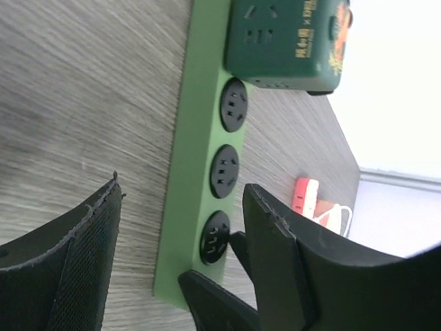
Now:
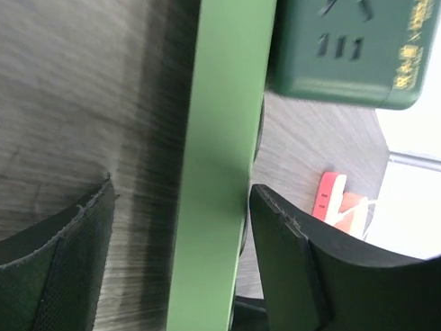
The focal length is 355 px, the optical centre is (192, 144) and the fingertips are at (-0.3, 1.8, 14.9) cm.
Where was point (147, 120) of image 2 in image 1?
[156, 107]
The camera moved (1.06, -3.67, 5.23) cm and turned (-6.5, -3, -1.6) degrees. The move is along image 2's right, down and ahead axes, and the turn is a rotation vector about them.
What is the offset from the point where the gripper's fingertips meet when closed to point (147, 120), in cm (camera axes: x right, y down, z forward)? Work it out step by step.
In image 1: (156, 107)
Lens distortion: small
Corrected for the turn = (156, 107) rotated by (6.5, 3, 1.6) degrees = (176, 65)
Shift in y = 65 - 120 = -55 px
Pixels from centre = 65 - 144 = -79 px
Depth = (focal length × move down - pixels from centre × move ahead) / shift = (355 × (-3.67) - (-79) × 5.23) / (-55) = (-1302.85 - (-413.17)) / (-55) = -889.68 / (-55) = 16.2 cm
Right of the camera = (x - centre x) × depth / focal length = (147 - 192) × 16.2 / 355 = -2.1 cm
Down from the camera = (y - centre y) × depth / focal length = (120 - 144) × 16.2 / 355 = -1.1 cm
From the fingertips = (right, down, depth) - fingertips = (-2.1, -1.1, 16.2) - (-0.3, 1.8, 14.9) = (-1.8, -2.9, 1.3) cm
Would the fingertips close on that exact spot? no
